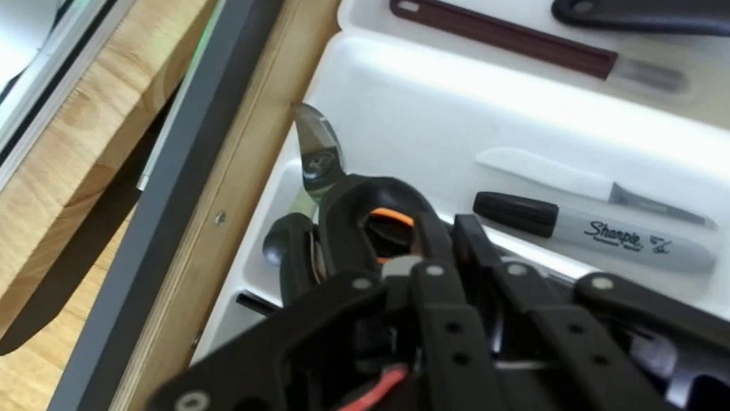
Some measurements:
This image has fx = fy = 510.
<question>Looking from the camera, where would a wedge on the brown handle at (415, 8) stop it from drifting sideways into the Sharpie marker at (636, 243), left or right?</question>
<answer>right</answer>
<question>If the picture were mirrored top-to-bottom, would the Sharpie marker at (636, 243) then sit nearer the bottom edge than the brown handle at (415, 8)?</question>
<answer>no</answer>
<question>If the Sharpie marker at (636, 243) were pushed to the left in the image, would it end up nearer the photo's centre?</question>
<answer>yes</answer>
